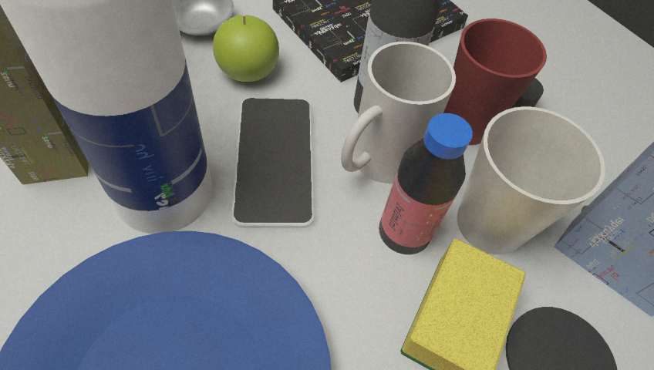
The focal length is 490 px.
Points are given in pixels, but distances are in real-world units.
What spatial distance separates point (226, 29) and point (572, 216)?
0.39 m

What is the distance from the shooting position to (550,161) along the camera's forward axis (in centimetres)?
41.4

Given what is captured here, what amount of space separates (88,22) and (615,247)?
1.348ft

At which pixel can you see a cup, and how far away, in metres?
(535, 167), 0.427 metres

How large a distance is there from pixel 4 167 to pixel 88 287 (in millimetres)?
164

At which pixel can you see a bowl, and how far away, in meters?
(202, 15), 0.583 meters

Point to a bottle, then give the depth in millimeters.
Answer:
(426, 185), 348 millimeters

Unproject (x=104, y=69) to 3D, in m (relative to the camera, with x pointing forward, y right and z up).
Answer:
(0.268, -0.123, 0.064)

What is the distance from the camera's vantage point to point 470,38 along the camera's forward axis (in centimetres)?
46.1

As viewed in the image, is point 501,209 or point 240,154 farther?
point 240,154

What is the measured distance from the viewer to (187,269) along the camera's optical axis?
15.69 inches

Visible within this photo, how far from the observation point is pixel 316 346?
365 mm

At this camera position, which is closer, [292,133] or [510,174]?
[510,174]

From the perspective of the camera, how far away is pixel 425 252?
17.18 inches

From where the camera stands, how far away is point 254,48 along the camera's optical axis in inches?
19.13

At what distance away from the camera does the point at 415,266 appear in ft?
1.41

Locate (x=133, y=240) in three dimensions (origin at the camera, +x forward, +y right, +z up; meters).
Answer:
(0.398, -0.159, -0.046)

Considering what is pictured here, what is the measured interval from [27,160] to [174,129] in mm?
173

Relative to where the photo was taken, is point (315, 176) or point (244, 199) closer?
point (244, 199)

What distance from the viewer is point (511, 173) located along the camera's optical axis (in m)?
0.44
